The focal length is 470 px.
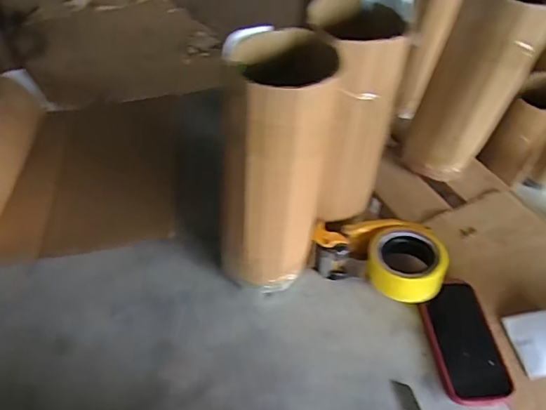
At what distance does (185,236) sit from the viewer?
2.249ft

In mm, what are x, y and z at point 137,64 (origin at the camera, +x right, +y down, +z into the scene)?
(-612, -635, 2132)

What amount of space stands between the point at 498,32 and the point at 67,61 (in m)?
1.98

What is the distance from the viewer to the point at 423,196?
2.528ft

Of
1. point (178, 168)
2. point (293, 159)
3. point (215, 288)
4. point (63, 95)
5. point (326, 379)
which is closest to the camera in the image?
point (293, 159)

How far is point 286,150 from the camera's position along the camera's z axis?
0.45 meters

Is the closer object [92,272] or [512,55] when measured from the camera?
[512,55]

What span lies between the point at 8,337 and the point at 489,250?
660mm

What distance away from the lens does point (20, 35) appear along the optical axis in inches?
84.84

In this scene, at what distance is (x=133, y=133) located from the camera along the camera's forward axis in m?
0.84

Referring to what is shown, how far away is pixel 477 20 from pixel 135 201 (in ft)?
1.87

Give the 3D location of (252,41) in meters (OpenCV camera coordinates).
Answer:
(-0.021, -0.162, 0.470)

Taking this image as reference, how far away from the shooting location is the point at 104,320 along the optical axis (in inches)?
24.19

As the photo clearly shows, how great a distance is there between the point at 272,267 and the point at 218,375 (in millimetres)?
142

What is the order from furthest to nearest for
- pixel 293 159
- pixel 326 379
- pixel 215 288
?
pixel 215 288 → pixel 326 379 → pixel 293 159

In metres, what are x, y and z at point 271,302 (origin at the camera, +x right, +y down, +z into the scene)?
(-0.001, 0.129, 0.629)

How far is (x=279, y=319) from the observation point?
0.61 meters

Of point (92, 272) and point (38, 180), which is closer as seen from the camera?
point (92, 272)

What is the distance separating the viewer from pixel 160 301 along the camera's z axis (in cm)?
63.2

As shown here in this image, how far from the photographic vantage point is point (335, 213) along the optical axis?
2.092 feet

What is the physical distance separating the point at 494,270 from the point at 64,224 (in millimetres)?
644

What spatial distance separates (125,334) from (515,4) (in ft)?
2.00

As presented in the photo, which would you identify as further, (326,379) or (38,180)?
(38,180)
